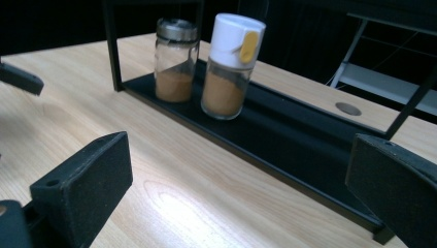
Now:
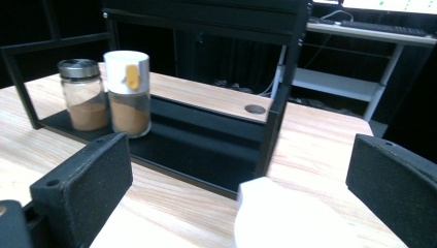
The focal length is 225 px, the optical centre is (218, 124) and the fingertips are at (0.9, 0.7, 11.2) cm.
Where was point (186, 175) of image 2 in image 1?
[290, 176]
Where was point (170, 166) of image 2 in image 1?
[271, 162]
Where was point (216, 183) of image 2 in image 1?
[330, 194]
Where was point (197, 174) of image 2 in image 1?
[303, 177]
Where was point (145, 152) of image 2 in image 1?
[238, 138]
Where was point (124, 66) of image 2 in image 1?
[243, 32]
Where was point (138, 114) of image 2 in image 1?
[236, 92]
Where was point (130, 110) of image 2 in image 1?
[229, 86]
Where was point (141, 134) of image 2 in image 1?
[231, 117]
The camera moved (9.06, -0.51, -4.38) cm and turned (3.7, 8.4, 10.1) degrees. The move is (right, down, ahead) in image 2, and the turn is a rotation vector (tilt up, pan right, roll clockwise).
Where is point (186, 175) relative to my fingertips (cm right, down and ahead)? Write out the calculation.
Match in image 1: (290, 176)
Lens distortion: small
Corrected for the turn = (290, 176) rotated by (-3.7, -8.4, -10.1) degrees = (265, 179)
Disparity in x = 265 - 186 = 79 px
Pixels from centre = 265 - 218 = 47 px
Depth = (focal length * move right - pixels from centre * move ahead) / disparity = (225 * 9.06 - 47 * (-4.38)) / 79 = (2038.5 - (-205.86)) / 79 = 2244.36 / 79 = 28.4 cm
Right of the camera = (x - centre x) * depth / focal length = (186 - 218) * 28.4 / 225 = -4.0 cm
Down from the camera = (y - centre y) * depth / focal length = (175 - 124) * 28.4 / 225 = 6.4 cm
From the fingertips = (right, down, depth) - fingertips = (-4.0, 6.4, 28.4) - (0.9, 0.7, 11.2) = (-4.9, 5.7, 17.2) cm
Would the fingertips close on that exact spot? no
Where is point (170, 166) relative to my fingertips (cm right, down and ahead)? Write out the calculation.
Match in image 1: (271, 162)
Lens distortion: small
Corrected for the turn = (271, 162) rotated by (-3.7, -8.4, -10.1) degrees = (245, 169)
Disparity in x = 245 - 170 = 75 px
Pixels from centre = 245 - 218 = 27 px
Depth = (focal length * move right - pixels from centre * move ahead) / disparity = (225 * 9.06 - 27 * (-4.38)) / 75 = (2038.5 - (-118.26)) / 75 = 2156.76 / 75 = 28.8 cm
Right of the camera = (x - centre x) * depth / focal length = (170 - 218) * 28.8 / 225 = -6.1 cm
Down from the camera = (y - centre y) * depth / focal length = (166 - 124) * 28.8 / 225 = 5.4 cm
From the fingertips = (right, down, depth) - fingertips = (-6.1, 5.4, 28.8) - (0.9, 0.7, 11.2) = (-7.0, 4.7, 17.6) cm
Would the fingertips close on that exact spot? no
